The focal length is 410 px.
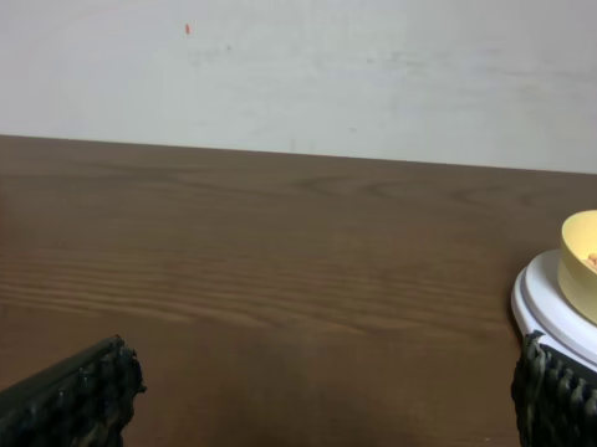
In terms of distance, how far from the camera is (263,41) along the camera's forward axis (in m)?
0.538

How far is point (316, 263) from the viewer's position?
38.8 cm

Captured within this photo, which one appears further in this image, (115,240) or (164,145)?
(164,145)

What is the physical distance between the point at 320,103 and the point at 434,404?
43.0cm

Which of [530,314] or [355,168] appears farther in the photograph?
[355,168]

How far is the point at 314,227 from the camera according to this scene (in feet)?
1.448

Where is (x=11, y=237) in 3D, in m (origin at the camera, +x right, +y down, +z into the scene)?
(-0.280, 0.014, 0.416)

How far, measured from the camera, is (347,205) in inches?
19.12

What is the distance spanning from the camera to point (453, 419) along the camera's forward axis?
0.826 feet

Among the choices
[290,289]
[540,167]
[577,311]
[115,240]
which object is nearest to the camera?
[577,311]

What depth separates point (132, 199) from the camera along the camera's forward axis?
48.7cm

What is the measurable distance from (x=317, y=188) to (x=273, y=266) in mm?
171

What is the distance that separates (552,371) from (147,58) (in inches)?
23.88

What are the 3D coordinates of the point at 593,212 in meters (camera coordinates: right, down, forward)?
(0.242, -0.009, 0.311)

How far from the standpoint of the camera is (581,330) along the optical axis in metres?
0.268

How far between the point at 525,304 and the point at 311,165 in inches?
13.76

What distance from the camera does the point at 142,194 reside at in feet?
1.629

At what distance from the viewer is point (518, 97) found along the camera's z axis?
21.17 inches

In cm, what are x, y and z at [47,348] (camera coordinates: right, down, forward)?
(-17.8, 8.9, 30.1)

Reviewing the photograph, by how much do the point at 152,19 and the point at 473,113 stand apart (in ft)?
1.481

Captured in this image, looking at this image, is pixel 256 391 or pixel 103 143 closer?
pixel 256 391

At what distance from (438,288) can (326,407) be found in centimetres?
15.9

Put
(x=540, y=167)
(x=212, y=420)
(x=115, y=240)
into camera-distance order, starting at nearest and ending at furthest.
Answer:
(x=212, y=420) → (x=115, y=240) → (x=540, y=167)
